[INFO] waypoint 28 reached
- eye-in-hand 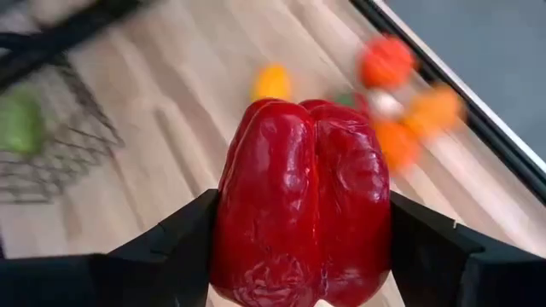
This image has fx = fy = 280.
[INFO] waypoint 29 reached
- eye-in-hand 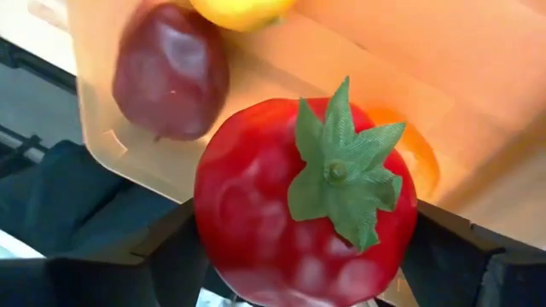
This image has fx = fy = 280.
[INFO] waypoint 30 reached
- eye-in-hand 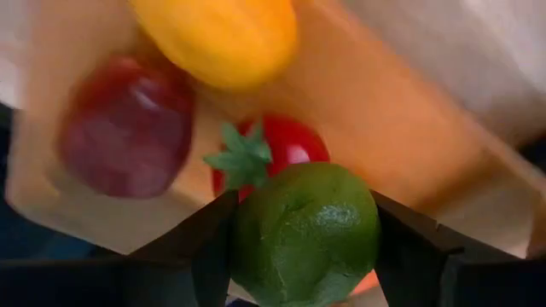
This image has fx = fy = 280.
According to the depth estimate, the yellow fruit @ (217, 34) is ten centimetres from the camera.
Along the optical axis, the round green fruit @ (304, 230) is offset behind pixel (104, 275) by four centimetres.
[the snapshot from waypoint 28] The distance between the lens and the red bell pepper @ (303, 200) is eight centimetres.
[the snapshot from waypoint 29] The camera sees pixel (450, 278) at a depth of seven centimetres.
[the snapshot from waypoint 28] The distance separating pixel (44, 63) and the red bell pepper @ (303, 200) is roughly sixty-nine centimetres.
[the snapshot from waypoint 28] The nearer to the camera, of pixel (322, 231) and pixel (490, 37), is pixel (322, 231).
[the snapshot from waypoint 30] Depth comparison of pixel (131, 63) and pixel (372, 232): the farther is pixel (131, 63).
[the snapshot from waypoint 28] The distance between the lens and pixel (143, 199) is forty-four centimetres.
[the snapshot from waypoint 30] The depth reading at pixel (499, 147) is nineteen centimetres.
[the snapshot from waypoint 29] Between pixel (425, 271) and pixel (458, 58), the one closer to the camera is pixel (425, 271).
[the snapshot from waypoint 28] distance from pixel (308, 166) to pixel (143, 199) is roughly forty-three centimetres
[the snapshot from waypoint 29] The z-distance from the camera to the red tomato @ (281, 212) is seven centimetres.
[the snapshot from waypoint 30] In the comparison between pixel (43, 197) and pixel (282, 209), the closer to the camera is pixel (282, 209).
